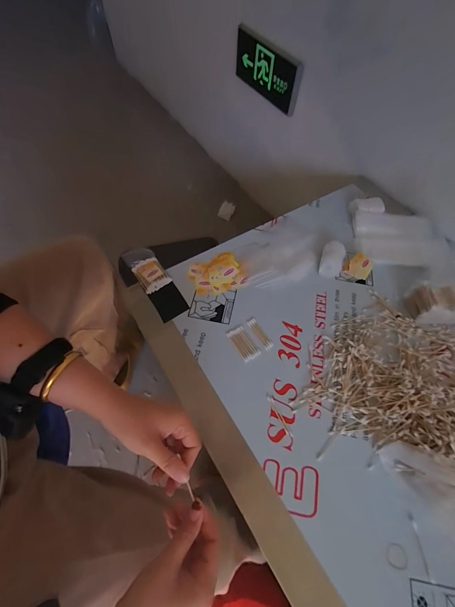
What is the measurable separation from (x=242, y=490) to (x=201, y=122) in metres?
1.664

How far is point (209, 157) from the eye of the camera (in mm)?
1545

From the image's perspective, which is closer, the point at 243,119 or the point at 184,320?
the point at 184,320

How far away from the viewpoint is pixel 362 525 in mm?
429

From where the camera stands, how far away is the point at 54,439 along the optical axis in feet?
1.643

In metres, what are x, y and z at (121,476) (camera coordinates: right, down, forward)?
(-0.167, 0.275, 0.452)

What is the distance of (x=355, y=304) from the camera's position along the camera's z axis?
2.040 ft

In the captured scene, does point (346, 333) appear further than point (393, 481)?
Yes

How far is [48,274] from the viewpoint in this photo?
54.0cm

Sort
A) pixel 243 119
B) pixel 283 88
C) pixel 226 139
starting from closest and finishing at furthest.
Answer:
pixel 283 88
pixel 243 119
pixel 226 139

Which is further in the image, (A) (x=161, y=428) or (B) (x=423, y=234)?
(B) (x=423, y=234)

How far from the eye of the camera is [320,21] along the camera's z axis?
76.1 cm

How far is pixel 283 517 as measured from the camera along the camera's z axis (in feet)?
1.403

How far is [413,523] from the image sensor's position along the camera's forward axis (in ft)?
1.373

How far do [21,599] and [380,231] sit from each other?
90.0 centimetres

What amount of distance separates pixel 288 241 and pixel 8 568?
0.706 m

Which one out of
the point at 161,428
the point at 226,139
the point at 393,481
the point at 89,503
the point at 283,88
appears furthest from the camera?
the point at 226,139

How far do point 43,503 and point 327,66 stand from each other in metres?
1.233

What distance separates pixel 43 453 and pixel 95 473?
10.2cm

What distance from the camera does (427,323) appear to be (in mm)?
593

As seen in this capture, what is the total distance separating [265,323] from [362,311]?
0.734ft

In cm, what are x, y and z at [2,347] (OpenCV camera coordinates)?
(-23.3, 4.5, 30.2)

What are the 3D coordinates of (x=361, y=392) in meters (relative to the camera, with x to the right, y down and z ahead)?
(0.253, 0.167, 0.514)
